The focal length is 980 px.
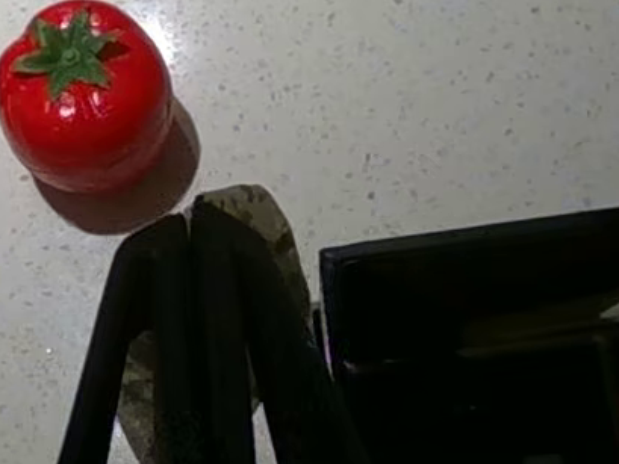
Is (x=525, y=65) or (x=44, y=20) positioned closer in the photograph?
(x=44, y=20)

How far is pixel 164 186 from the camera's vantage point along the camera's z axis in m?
0.432

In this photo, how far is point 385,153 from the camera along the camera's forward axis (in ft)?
1.425

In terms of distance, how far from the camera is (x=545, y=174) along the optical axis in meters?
0.429

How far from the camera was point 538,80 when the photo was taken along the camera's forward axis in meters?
0.445

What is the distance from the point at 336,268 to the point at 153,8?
0.211 meters

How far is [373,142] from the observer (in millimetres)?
436

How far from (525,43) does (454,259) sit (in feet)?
0.547

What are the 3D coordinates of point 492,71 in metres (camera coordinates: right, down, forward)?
(0.075, -0.068, 0.447)

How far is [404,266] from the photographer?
31.8 centimetres

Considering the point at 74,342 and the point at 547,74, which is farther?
the point at 547,74

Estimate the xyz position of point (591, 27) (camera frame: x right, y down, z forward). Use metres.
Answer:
(0.116, -0.087, 0.453)

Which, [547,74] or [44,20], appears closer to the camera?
[44,20]

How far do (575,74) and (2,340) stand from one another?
27.0 centimetres

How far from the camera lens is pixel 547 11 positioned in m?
0.457

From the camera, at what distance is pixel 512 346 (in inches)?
12.74

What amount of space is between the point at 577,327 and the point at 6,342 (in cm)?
22.8
